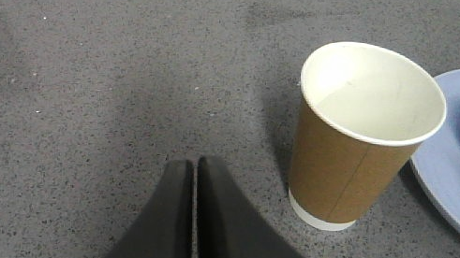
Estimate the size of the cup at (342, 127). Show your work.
Physical size ≈ 12.9 cm
Edges: (289, 188), (405, 57)
Size in the image = √((405 − 289)² + (188 − 57)²) = 175 px
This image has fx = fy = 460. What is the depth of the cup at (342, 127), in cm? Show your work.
Distance from the camera = focal length × physical size / size in the image = 460 × 12.9 / 175 = 33.9 cm
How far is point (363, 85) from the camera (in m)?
0.334
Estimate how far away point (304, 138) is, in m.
0.309
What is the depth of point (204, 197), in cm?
9.7
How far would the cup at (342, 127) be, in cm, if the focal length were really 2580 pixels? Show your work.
Distance from the camera = focal length × physical size / size in the image = 2580 × 12.9 / 175 = 190.2 cm
